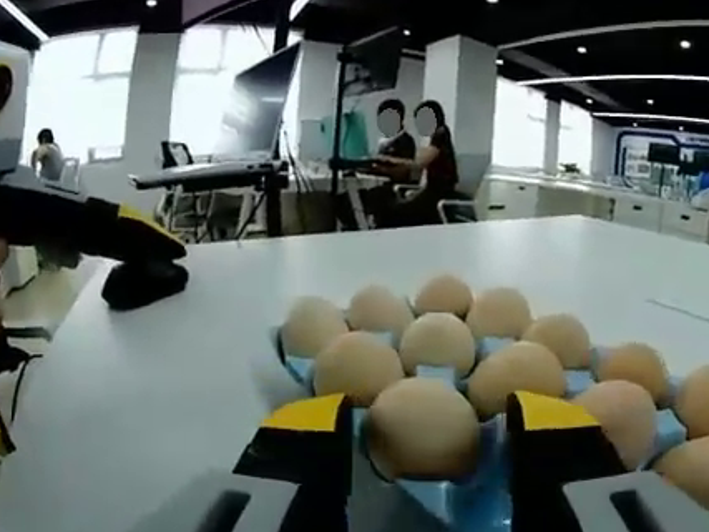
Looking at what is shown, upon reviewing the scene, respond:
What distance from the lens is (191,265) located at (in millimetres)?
427

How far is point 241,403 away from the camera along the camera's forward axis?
0.188m

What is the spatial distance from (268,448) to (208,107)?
15.845 feet

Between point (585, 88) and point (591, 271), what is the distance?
6.363m

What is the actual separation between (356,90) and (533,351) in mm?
1908

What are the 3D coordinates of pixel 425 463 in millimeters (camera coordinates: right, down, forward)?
(20, 65, 100)

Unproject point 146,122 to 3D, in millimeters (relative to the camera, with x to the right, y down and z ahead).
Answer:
(-2852, -1741, 3761)

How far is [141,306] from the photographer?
0.983 feet

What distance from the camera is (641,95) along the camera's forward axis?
4136mm

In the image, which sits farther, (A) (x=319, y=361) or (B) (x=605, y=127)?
(B) (x=605, y=127)

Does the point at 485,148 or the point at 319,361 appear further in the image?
the point at 485,148

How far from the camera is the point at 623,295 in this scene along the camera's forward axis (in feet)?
1.051

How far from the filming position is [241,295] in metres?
0.343

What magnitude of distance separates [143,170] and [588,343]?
4.946 m

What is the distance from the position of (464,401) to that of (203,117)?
481.0cm

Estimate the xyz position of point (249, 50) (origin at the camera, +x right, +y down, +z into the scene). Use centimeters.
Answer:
(-156.2, -278.6, 393.5)

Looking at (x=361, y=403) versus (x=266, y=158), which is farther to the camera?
(x=266, y=158)

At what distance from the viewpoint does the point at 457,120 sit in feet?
13.265

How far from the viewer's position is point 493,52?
3.970 meters

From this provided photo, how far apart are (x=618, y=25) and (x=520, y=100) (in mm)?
2584

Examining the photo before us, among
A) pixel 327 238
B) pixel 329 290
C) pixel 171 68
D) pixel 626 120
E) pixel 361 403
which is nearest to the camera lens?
pixel 361 403

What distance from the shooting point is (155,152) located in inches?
154.25

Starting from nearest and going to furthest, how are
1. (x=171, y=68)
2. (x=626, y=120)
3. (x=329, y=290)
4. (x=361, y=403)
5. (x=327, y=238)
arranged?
(x=361, y=403) < (x=329, y=290) < (x=327, y=238) < (x=171, y=68) < (x=626, y=120)
